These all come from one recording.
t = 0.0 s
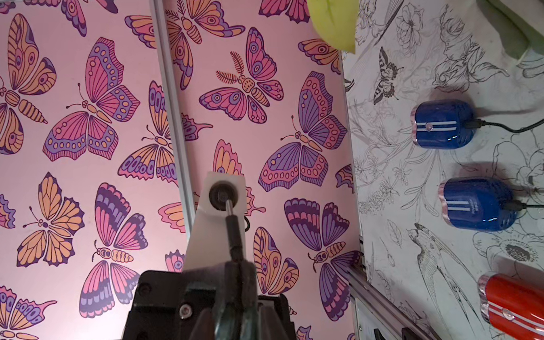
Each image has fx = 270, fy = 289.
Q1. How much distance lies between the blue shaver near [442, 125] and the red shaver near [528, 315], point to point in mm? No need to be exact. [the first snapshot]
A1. 189 millimeters

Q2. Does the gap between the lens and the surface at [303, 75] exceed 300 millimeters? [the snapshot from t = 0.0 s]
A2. Yes

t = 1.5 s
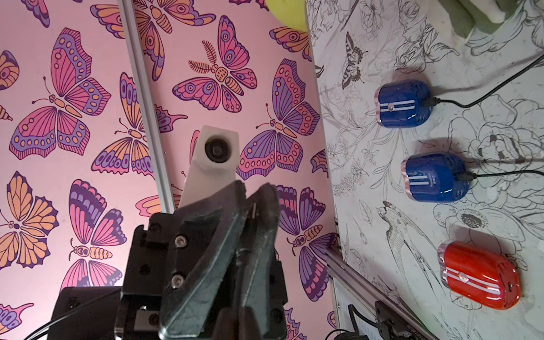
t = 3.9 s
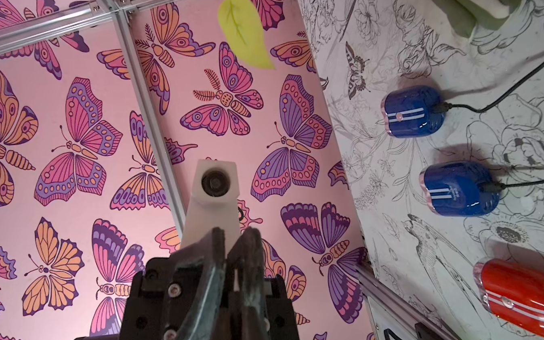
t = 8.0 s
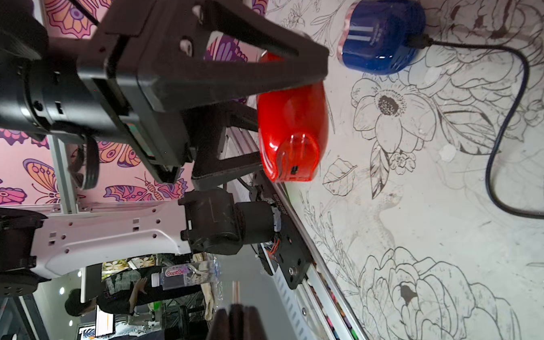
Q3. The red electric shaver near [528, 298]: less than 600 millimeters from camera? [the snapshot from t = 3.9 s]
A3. Yes

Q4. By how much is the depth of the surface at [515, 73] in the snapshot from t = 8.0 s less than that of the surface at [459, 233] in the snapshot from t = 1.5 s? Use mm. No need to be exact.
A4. 175 millimeters

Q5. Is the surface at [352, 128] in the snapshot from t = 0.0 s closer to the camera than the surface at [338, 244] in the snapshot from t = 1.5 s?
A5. Yes

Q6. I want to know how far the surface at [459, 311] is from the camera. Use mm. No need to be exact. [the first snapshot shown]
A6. 413 millimeters

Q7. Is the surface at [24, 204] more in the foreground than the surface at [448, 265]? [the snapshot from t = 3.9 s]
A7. No

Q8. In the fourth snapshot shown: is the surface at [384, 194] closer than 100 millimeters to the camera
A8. No

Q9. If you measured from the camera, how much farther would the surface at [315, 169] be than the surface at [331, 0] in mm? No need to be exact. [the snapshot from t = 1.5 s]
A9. 231 millimeters

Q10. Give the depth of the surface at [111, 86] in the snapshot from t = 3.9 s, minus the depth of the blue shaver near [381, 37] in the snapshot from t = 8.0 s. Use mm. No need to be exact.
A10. 378 millimeters

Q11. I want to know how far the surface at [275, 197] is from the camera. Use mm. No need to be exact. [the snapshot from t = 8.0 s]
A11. 450 millimeters

